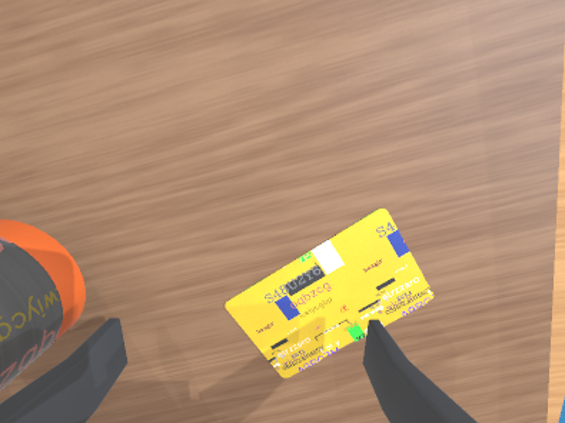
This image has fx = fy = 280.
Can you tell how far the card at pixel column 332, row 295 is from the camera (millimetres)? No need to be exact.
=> In this image, the depth of the card at pixel column 332, row 295 is roughly 129 mm.
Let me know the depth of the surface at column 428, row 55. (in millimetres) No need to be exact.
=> From the viewpoint of this photo, the surface at column 428, row 55 is 110 mm away.
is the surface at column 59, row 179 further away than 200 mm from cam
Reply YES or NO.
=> NO
